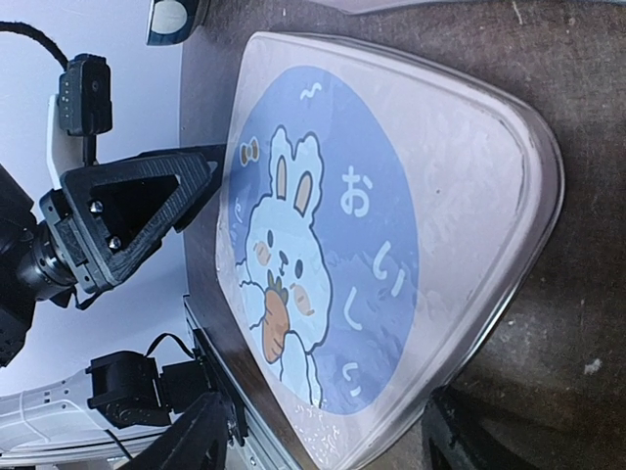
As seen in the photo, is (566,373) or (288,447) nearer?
(566,373)

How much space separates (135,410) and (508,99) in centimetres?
39.4

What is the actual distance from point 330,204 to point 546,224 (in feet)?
0.25

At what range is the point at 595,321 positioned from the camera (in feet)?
0.17

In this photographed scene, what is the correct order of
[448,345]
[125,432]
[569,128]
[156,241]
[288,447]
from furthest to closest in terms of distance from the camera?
[125,432] → [288,447] → [156,241] → [448,345] → [569,128]

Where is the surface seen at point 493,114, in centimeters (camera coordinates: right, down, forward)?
(3.8, -2.6, 6.2)

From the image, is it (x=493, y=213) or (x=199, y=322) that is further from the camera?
(x=199, y=322)

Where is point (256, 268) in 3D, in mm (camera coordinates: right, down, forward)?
(-34, 20, 185)

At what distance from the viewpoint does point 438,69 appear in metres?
0.08

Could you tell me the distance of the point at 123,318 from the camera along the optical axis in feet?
1.69

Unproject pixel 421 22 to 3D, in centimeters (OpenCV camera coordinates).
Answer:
(3.1, -6.3, 8.2)

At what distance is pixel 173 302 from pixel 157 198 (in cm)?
45.3

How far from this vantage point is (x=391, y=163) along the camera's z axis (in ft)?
0.30

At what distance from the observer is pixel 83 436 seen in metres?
0.45

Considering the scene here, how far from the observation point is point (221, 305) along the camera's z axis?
0.32 m

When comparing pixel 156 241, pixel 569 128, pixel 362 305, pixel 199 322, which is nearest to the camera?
pixel 569 128

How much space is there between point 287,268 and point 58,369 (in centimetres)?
61.3

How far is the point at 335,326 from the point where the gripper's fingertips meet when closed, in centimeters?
3.8

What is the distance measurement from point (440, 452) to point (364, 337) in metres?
0.05

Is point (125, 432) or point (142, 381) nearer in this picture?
point (142, 381)

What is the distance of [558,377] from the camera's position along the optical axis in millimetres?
58

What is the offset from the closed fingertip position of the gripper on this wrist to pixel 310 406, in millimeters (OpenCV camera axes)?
(-5, 32, 58)

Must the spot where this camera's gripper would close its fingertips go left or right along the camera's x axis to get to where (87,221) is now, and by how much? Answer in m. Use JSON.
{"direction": "left", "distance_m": 0.119}

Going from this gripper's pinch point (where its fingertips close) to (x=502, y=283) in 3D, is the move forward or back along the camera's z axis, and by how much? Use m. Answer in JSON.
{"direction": "back", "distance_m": 0.025}

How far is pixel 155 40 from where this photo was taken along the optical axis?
0.29m

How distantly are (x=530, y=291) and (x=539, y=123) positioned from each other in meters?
0.04

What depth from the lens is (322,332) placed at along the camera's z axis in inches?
5.23
